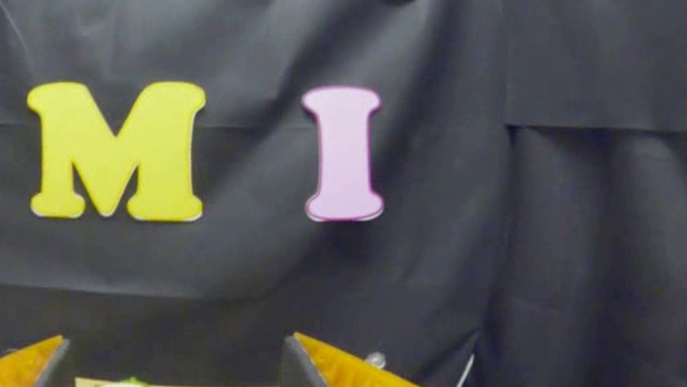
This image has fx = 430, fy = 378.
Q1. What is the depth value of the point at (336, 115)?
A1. About 867 mm

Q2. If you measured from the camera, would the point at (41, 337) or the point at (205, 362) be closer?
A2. The point at (41, 337)

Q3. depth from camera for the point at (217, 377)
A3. About 845 mm

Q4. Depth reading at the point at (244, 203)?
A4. About 820 mm

